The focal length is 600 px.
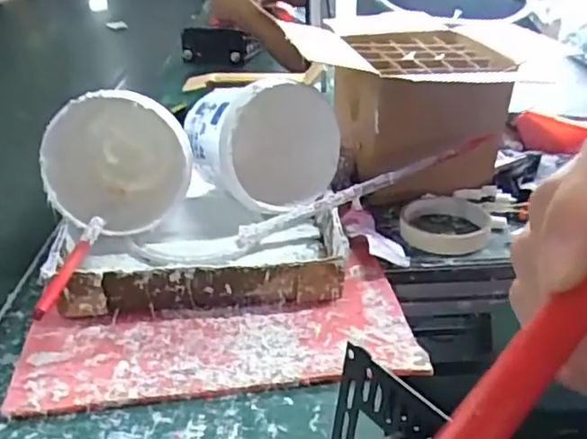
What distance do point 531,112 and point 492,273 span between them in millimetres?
260

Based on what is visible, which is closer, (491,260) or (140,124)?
(491,260)

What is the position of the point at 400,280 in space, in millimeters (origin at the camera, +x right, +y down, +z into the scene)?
(96, 55, 538)

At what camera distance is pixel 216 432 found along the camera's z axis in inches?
14.35

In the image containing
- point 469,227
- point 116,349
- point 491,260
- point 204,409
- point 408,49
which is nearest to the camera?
point 204,409

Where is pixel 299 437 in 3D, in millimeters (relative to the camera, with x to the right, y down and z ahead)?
(4, 132, 361)

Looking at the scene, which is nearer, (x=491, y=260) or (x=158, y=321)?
(x=158, y=321)

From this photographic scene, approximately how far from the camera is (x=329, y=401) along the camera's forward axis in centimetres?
38.6

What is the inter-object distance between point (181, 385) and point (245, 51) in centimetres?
91.8

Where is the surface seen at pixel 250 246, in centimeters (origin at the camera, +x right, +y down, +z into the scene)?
(-3.8, 2.4, 53.5)

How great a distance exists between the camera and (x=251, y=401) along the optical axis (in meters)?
0.386

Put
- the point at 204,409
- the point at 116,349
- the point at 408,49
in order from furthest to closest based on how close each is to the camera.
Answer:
the point at 408,49
the point at 116,349
the point at 204,409

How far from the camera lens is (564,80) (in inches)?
27.63

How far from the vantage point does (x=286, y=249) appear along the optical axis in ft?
1.782

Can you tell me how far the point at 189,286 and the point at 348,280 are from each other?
13.6cm

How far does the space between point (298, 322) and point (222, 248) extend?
0.119 m

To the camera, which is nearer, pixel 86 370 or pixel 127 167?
pixel 86 370

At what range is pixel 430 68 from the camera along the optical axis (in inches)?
23.25

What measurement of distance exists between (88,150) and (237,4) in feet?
2.301

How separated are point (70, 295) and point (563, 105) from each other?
566mm

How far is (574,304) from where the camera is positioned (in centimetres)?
12.4

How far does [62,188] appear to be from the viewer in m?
0.522

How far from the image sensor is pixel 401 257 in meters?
0.509
